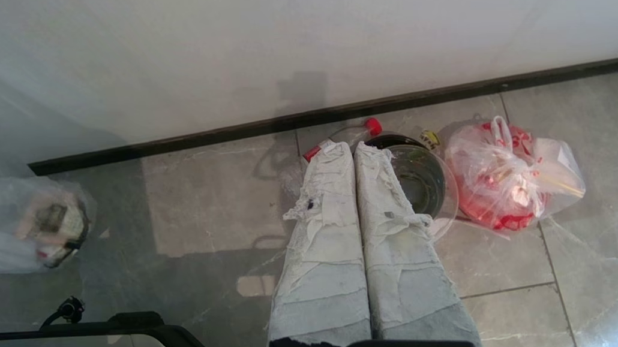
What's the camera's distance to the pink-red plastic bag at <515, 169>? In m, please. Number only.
0.61
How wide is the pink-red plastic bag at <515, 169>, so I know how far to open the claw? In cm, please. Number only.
19
